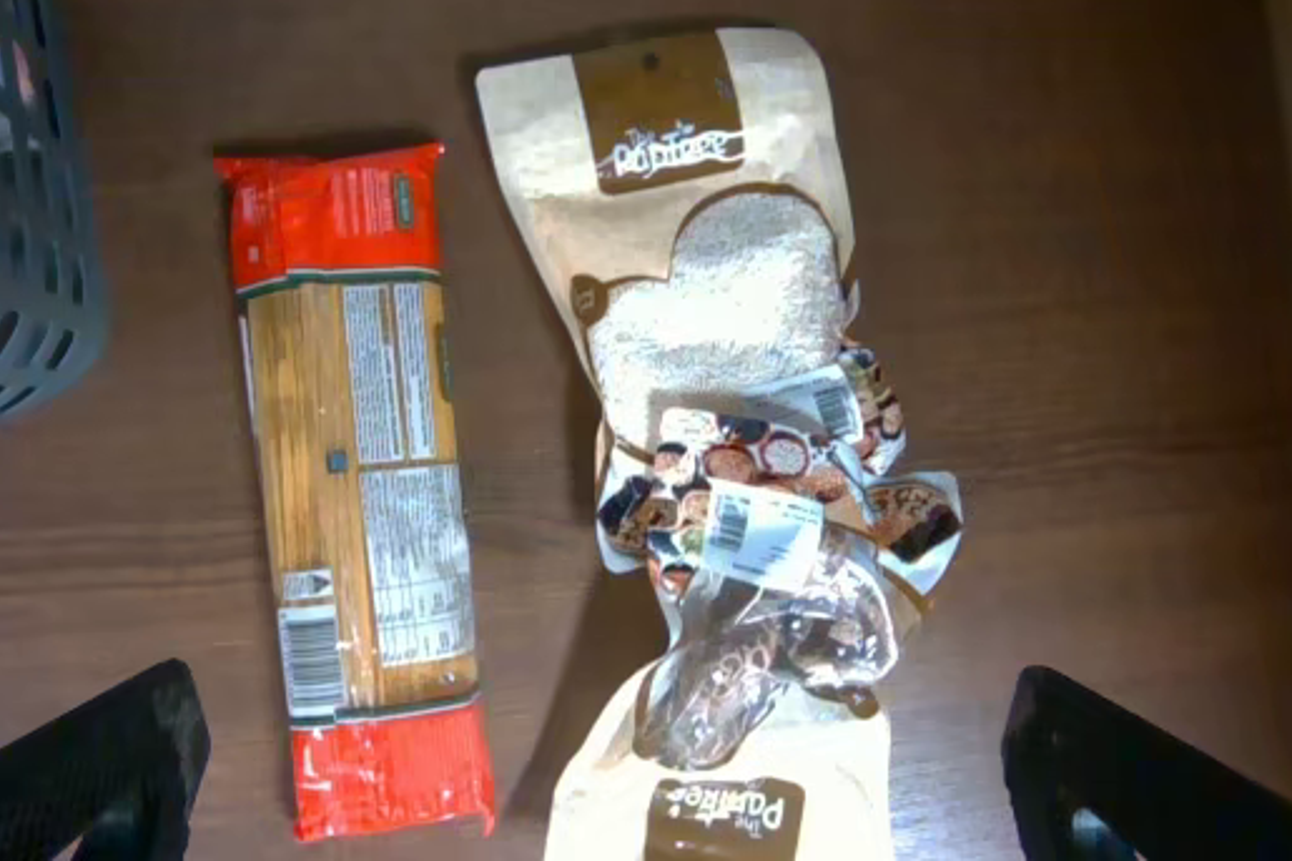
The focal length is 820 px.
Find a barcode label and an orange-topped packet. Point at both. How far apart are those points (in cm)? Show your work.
Barcode label: pixel (309, 633), depth: about 33.0 cm
Orange-topped packet: pixel (332, 219), depth: about 34.0 cm
Offset in the image plane: about 17.1 cm
Depth offset = 34.0 - 33.0 = 1.0 cm
Total distance = sqrt(offset in the image plane^2 + depth offset^2) = sqrt(17.1^2 + 1.0^2) = 17.1 cm
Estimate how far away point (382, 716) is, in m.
0.330
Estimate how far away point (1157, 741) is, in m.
0.073
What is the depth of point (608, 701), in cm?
37.6
